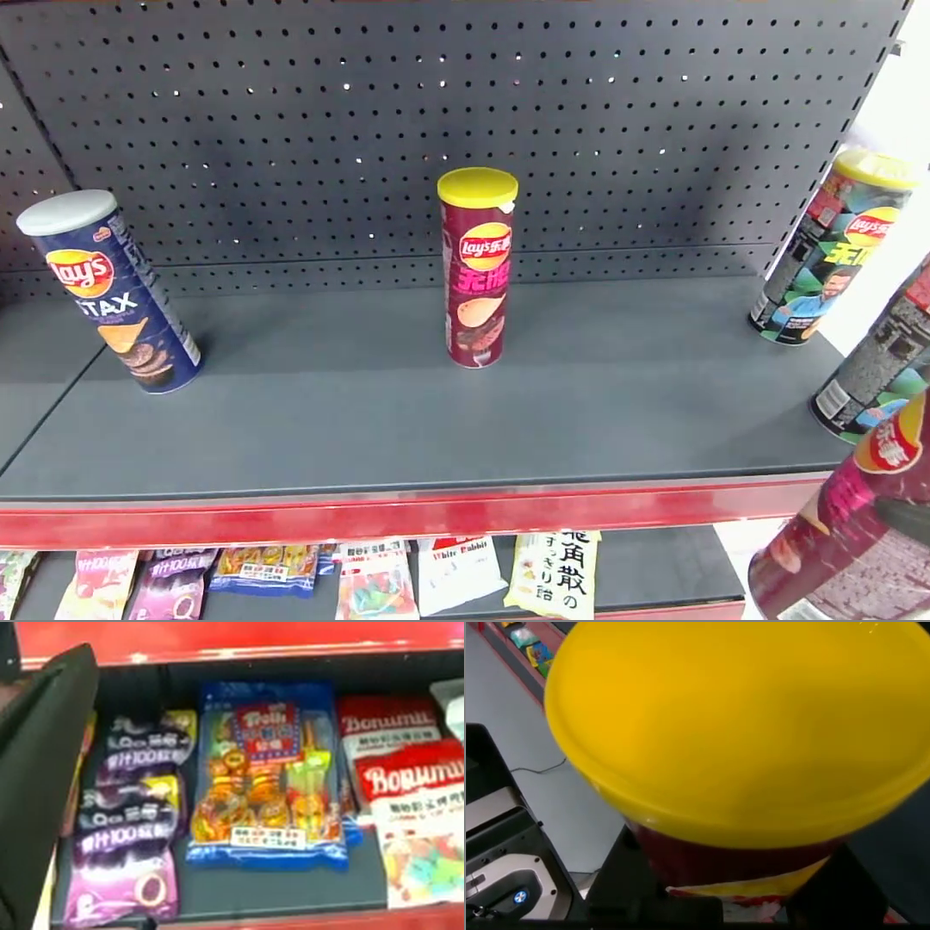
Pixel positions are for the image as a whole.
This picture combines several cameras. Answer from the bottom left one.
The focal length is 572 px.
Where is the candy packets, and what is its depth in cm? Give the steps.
Location: (279, 779)
Edge pixels: (201, 776), (337, 776)
Apparent span = 337 - 201 = 136 px
Physical span ≈ 14.6 cm
Distance from the camera = focal length · physical span / apparent span = 572 · 14.6 / 136 = 61.4 cm
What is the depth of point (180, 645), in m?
0.255
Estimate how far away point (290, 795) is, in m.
0.596
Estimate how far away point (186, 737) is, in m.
0.663
